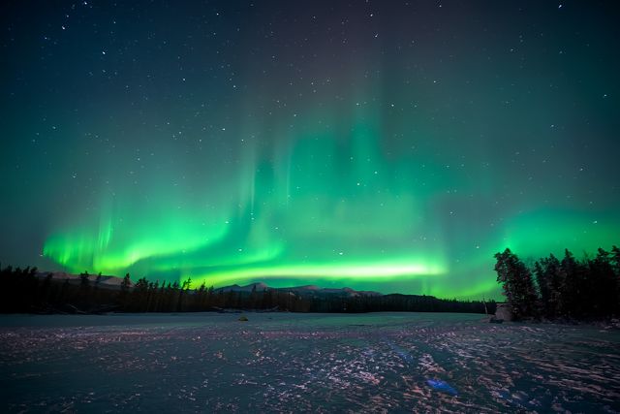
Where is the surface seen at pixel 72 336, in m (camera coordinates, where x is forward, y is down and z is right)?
(20.70, 10.03, -18.38)

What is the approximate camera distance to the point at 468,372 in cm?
1016

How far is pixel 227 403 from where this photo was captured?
692cm

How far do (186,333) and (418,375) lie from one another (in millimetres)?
22513

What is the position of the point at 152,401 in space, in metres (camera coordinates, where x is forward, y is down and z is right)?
(7.07, 5.14, -4.16)

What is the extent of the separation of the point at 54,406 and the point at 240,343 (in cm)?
1281

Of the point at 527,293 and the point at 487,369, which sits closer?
the point at 487,369

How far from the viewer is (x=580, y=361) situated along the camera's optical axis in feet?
40.9

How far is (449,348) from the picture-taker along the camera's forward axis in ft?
54.0

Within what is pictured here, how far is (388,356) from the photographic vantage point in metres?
13.7

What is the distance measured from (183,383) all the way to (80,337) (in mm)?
17770

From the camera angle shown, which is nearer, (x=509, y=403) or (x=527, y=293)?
(x=509, y=403)

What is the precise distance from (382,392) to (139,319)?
56539 mm

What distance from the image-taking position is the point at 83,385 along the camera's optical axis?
841 centimetres

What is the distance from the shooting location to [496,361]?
488 inches

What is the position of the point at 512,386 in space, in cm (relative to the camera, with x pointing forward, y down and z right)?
(841, 563, 637)

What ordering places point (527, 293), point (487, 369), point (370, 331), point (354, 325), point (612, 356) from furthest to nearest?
point (527, 293), point (354, 325), point (370, 331), point (612, 356), point (487, 369)

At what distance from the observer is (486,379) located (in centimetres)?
919

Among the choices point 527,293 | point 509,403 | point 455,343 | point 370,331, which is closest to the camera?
point 509,403

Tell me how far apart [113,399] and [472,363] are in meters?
13.5

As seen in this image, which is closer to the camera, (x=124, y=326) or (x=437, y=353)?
(x=437, y=353)

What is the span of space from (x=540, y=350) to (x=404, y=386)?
1290 cm

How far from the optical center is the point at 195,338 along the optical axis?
68.4ft
